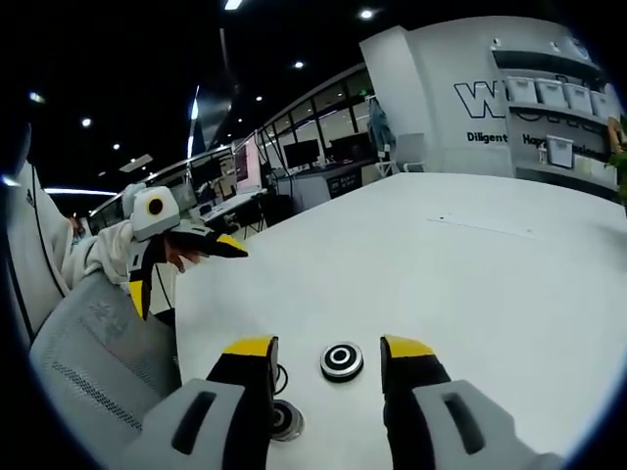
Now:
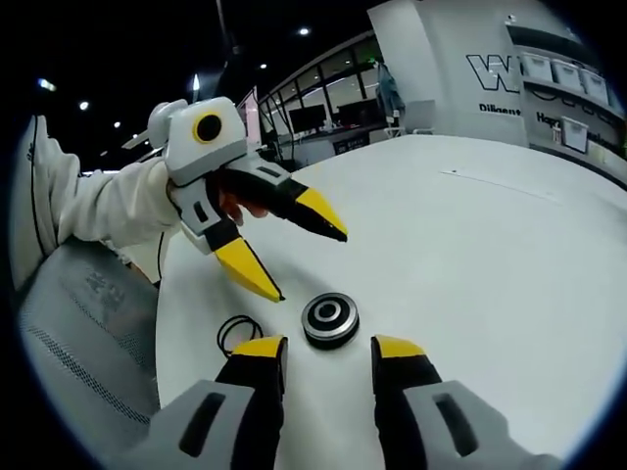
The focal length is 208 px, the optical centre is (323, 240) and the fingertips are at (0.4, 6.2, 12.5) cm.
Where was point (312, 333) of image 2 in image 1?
[327, 371]
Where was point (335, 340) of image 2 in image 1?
[346, 376]
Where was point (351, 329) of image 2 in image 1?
[358, 368]
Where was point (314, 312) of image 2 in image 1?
[330, 356]
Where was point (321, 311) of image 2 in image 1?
[335, 356]
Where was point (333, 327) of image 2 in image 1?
[344, 367]
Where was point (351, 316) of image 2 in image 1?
[357, 359]
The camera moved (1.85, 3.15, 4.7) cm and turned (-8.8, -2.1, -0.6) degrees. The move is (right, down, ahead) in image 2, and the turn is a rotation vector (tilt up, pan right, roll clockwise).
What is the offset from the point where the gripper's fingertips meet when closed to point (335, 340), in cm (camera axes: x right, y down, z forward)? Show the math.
In image 1: (346, 376)
Lens distortion: too large to triangulate
Estimated depth ≈ 12.9 cm
Right of the camera ≈ 0.8 cm
Down from the camera ≈ 6.8 cm
Offset = (right, down, depth) − fingertips = (0.8, 6.8, 12.9) − (0.4, 6.2, 12.5) = (0.4, 0.6, 0.4) cm
If I closed now, would that point be between the fingertips? yes
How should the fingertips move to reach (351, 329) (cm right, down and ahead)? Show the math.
In image 1: (358, 368)
Lens distortion: too large to triangulate
Estimated depth ≈ 13.2 cm
Right of the camera ≈ 1.9 cm
Down from the camera ≈ 6.1 cm
Offset = (right, down, depth) − fingertips = (1.9, 6.1, 13.2) − (0.4, 6.2, 12.5) = (1.5, -0.1, 0.7) cm
If I closed now, would that point be between the fingertips? maybe
